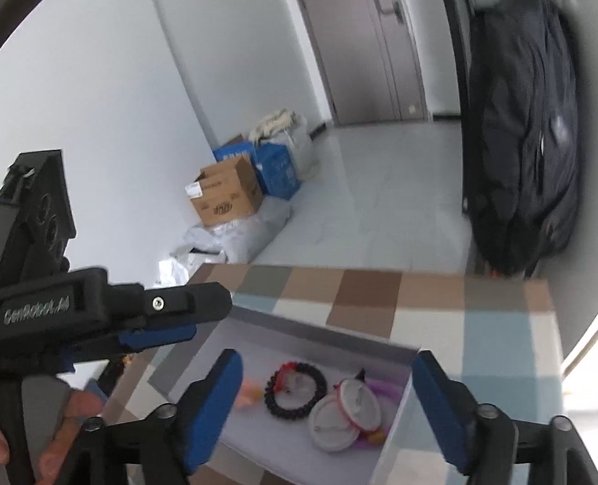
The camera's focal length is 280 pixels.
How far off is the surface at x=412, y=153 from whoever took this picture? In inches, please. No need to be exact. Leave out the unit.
62

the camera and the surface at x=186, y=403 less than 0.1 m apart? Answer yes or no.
yes

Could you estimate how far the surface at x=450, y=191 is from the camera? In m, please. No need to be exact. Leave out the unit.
1.12

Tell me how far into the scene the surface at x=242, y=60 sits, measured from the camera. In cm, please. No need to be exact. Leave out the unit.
145

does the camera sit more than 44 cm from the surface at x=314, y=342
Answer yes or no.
no

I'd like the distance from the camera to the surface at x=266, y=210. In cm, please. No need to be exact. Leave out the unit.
121

